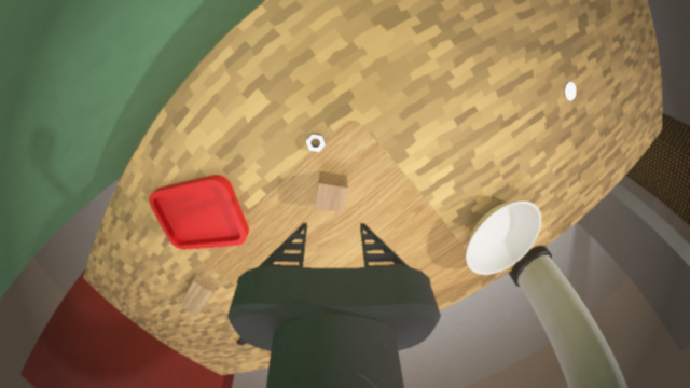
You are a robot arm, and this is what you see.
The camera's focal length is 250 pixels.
1. Quick one: the tray at (199, 213) nearer the lens than the nut at (315, 147)? Return JSON.
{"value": false}
2. I want to know how far the block at (331, 192) is from the camera. (in cm) Return JSON.
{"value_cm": 24.5}
3. How far back from the lens is the point at (258, 17) (cm)? Return JSON.
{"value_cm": 18.4}
4. Tell me the distance between the camera and the coin at (569, 91). (in cm) Return JSON.
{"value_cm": 21.4}
5. Distance, the tray at (199, 213) to the point at (122, 218) (cm)? Return JSON.
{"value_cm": 17.3}
